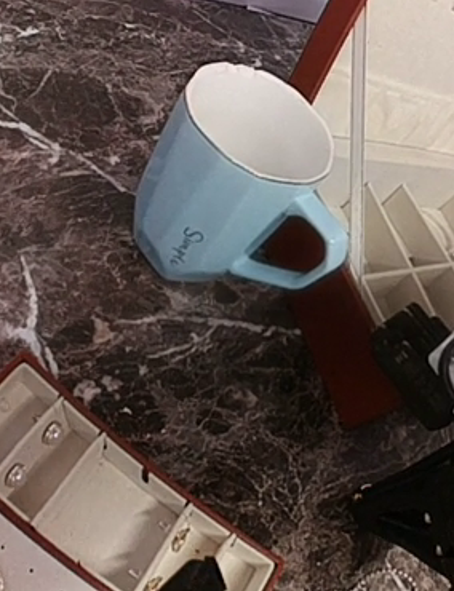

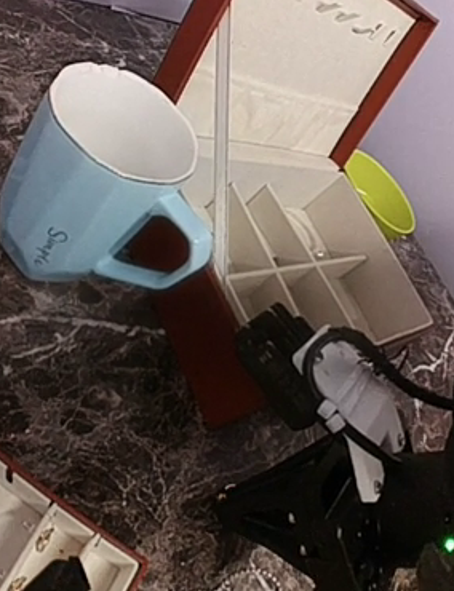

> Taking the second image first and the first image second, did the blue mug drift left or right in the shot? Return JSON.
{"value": "right"}
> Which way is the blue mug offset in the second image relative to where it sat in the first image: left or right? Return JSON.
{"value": "left"}
